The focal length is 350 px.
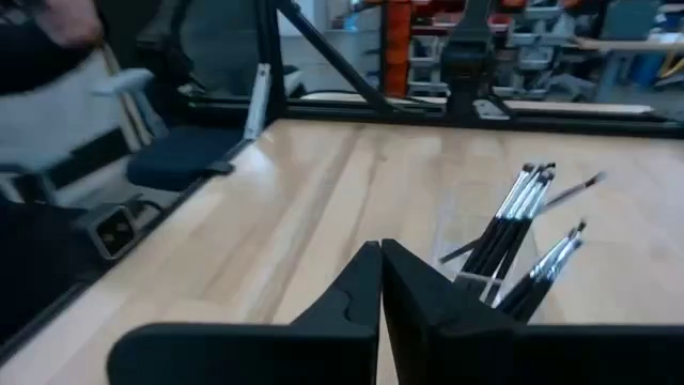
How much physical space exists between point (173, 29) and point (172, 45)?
0.112ft

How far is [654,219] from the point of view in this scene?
38.6 cm

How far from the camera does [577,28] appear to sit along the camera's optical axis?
1798mm

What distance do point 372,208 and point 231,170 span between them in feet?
0.73

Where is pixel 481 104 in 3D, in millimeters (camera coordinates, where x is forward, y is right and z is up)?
(634, 251, 164)

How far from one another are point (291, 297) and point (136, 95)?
132.9cm

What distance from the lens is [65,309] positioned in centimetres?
30.1

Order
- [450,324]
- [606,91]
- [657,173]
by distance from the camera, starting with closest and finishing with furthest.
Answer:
1. [450,324]
2. [657,173]
3. [606,91]

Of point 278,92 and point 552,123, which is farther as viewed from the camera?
point 278,92

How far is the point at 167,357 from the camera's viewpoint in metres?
0.04

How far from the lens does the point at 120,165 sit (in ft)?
7.23

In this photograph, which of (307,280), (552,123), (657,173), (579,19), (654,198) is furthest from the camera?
(579,19)

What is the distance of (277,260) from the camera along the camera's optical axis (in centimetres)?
34.8

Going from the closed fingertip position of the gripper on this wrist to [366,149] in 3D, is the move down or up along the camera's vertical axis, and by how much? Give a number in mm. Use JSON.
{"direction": "up", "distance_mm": 92}

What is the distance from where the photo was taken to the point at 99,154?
6.811ft

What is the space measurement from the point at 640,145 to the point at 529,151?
0.18m

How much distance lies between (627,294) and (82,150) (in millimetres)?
2426

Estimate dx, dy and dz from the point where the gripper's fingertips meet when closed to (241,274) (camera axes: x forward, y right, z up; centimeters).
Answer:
(22.4, -10.9, -5.8)

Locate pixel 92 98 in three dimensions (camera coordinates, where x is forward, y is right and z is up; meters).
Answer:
(2.012, -1.464, 0.556)

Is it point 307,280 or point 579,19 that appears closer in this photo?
point 307,280

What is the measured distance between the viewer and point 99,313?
296mm

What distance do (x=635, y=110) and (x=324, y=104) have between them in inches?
23.34

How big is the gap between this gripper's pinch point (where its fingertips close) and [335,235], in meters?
0.27

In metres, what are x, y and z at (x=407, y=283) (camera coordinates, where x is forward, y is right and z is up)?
(0.075, 0.014, -0.019)

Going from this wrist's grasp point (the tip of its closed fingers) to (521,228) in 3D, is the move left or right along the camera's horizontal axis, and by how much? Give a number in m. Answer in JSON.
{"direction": "right", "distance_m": 0.110}

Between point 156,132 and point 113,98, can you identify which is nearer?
point 156,132

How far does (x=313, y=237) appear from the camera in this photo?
14.86 inches
